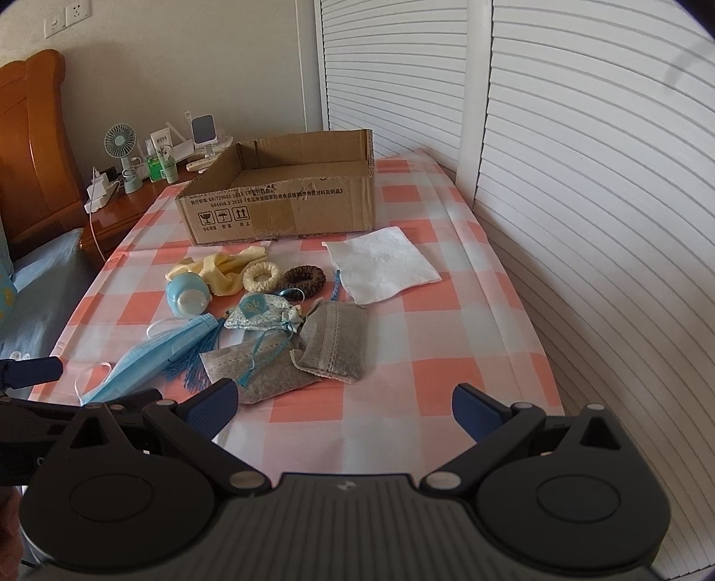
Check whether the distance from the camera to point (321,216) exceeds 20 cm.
Yes.

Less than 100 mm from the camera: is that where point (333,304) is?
No.

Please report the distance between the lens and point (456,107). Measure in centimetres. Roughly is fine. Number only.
50

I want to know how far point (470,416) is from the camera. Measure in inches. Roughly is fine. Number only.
4

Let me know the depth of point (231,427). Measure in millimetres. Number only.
236

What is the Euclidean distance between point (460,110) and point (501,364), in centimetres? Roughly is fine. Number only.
46

